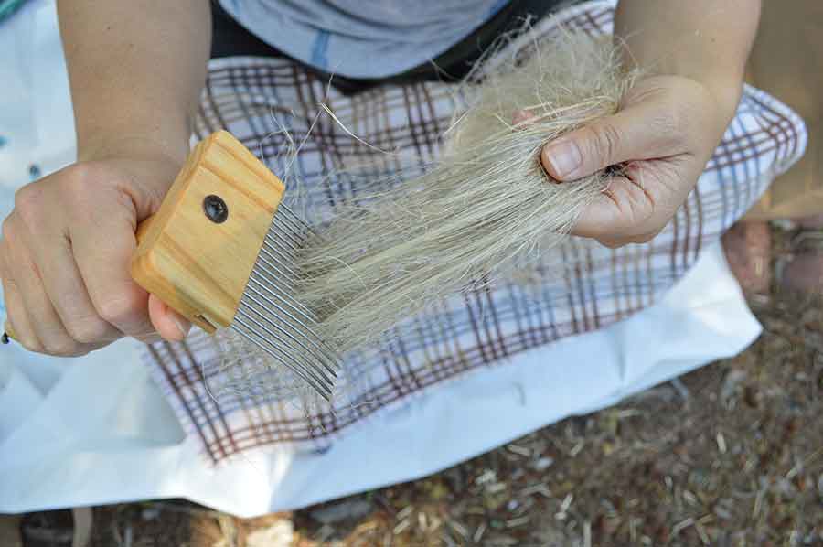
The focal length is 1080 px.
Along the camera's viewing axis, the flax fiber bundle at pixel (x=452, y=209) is 54.9 centimetres out.
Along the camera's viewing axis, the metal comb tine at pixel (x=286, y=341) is 52.9 centimetres out.
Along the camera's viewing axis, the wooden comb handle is 48.1 centimetres out.
